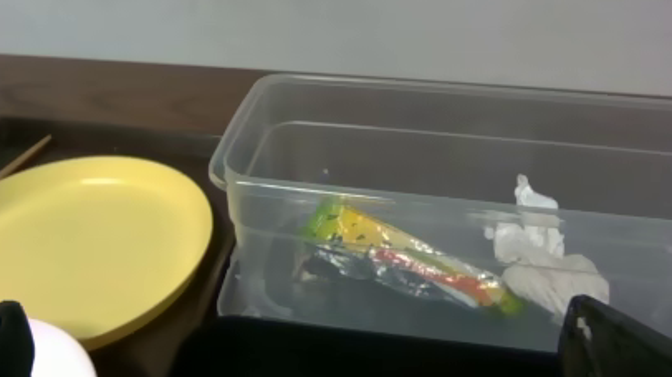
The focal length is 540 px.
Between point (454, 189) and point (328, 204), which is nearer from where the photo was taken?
point (328, 204)

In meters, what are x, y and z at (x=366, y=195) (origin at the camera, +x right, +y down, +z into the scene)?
(0.014, 0.003, 0.254)

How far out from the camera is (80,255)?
1.115 ft

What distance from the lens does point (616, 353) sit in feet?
0.270

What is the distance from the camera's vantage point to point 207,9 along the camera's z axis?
58.0 centimetres

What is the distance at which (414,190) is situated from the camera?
38.1 cm

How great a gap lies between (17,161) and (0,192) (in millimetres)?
65

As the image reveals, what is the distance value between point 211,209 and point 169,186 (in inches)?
1.98

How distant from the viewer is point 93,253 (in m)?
0.342

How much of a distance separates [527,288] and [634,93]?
40.4 centimetres

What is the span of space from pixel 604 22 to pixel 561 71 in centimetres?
6.2

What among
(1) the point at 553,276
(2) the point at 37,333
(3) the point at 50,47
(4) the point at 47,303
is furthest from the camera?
(3) the point at 50,47

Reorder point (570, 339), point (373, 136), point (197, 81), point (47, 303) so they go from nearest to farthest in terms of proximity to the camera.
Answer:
1. point (570, 339)
2. point (47, 303)
3. point (373, 136)
4. point (197, 81)

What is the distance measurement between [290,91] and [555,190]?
18.8 cm

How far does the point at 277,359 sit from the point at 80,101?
1.302 ft

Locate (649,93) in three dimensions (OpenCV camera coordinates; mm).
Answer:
(328, -101, 588)

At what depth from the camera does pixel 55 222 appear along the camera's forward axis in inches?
14.35

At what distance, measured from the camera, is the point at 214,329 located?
0.841ft

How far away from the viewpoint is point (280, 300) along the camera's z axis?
0.311 m

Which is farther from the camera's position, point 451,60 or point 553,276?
point 451,60

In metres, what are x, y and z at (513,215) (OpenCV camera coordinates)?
(0.079, 0.012, 0.251)

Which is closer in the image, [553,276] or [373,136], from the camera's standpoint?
[553,276]

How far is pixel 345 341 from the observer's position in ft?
0.847
